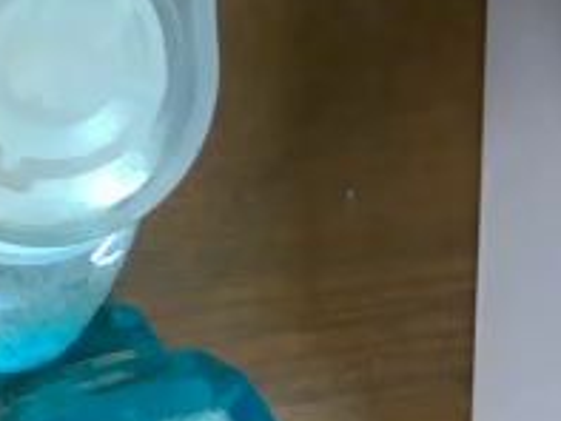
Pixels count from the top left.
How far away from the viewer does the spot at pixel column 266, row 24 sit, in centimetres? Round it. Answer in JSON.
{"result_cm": 27}
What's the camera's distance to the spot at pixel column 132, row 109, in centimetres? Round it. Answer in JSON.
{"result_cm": 9}
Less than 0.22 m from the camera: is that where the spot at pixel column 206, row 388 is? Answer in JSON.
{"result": true}
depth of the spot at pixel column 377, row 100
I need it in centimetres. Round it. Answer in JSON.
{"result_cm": 28}
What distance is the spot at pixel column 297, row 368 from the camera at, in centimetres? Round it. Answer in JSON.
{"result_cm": 27}
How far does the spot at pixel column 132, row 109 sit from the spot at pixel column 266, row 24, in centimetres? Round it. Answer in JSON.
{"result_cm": 18}
